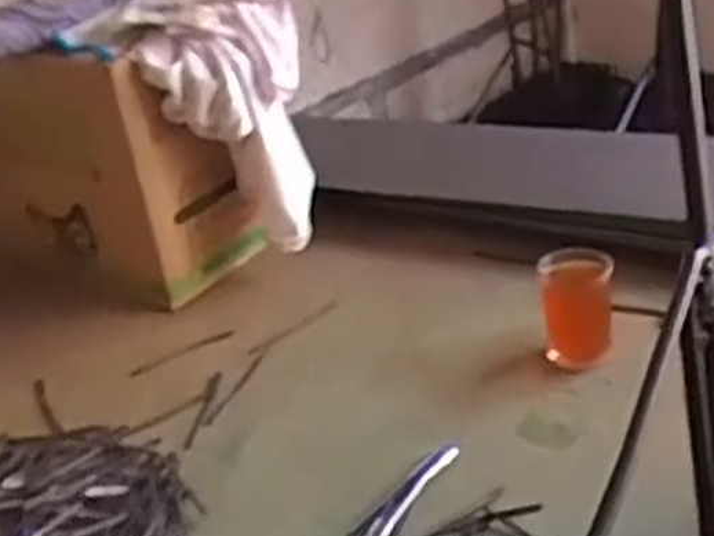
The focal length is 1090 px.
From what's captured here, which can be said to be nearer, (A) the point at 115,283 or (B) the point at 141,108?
(B) the point at 141,108

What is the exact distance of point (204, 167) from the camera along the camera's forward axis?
3.268 feet

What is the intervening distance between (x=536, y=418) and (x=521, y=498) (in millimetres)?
95

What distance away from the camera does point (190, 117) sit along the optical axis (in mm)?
940

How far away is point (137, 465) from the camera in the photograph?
31.51 inches

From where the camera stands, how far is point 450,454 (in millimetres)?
750

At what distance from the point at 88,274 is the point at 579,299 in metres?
0.491

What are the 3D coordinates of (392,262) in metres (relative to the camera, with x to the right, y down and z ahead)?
(0.034, -0.005, 1.046)

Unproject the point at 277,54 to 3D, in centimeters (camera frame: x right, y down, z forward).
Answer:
(-6.9, -18.6, 94.1)

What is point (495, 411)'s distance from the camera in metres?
0.805

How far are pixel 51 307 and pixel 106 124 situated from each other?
0.195m

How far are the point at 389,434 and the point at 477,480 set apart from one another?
0.304 ft

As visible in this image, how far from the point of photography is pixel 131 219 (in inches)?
39.12

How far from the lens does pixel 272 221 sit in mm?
1013

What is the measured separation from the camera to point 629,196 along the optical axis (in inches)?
44.81

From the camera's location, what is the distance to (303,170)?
3.417 ft

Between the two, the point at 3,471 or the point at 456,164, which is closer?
the point at 3,471

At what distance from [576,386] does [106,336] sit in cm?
43.0

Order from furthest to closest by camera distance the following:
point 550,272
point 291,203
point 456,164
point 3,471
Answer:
1. point 456,164
2. point 291,203
3. point 550,272
4. point 3,471

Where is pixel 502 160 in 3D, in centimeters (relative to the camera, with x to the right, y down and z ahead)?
(15.1, -11.2, 113.2)

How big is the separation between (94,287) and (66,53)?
0.238m

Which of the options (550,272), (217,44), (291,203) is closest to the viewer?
(550,272)

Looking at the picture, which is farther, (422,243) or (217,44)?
(422,243)
